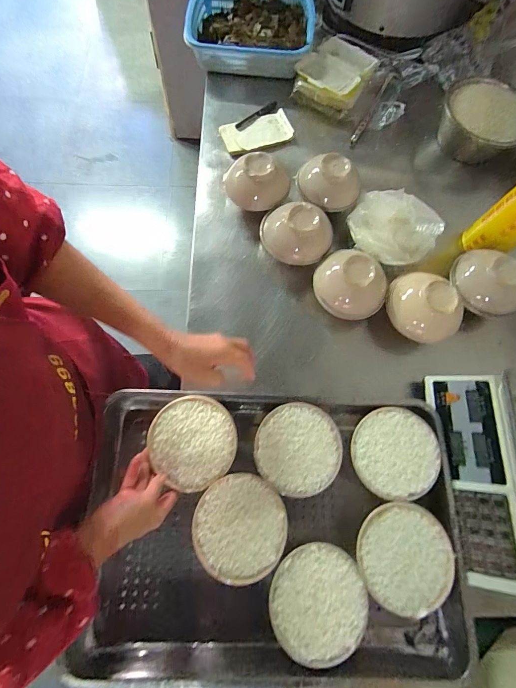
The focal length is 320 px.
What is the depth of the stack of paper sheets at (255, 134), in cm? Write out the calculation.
Edge pixels: (223, 143), (291, 124)
Actual size ≈ 17.9 cm
Size in pixels = sqrt((291 - 223)^2 + (143 - 124)^2) = 71 px
Distance = focal length * actual size / size in pixels = 320 * 17.9 / 71 = 80.7 cm
